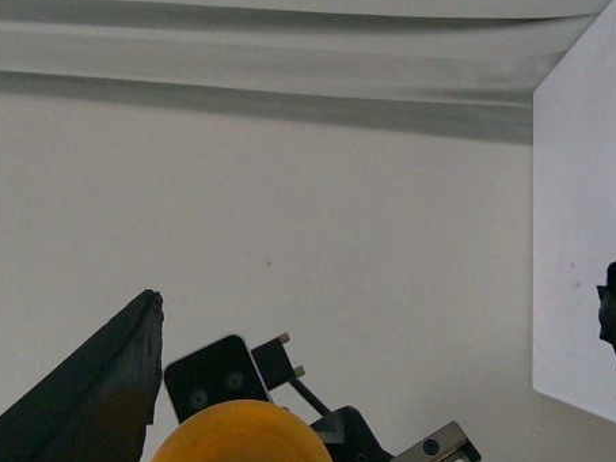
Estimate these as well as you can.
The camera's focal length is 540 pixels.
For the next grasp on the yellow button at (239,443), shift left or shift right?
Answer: Left, no doubt.
